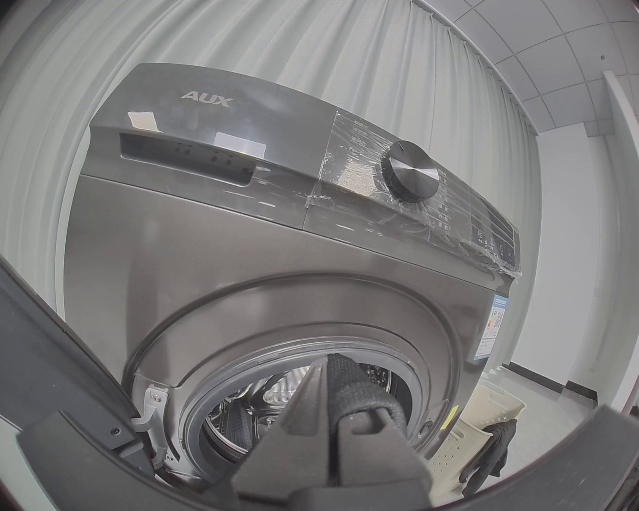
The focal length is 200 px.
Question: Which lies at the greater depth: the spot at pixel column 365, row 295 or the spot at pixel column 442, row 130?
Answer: the spot at pixel column 442, row 130

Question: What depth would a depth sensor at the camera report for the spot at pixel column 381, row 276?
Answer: The spot at pixel column 381, row 276 sits about 0.177 metres away.

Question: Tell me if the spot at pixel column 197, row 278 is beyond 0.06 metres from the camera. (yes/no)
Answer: Yes

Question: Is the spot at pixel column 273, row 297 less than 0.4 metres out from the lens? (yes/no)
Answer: Yes

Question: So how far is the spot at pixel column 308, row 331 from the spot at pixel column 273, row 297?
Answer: approx 0.047 metres

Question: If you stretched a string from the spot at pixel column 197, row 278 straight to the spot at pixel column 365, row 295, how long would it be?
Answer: Looks like 0.148 metres.

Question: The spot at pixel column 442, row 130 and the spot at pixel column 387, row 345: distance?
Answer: approx 1.198 metres

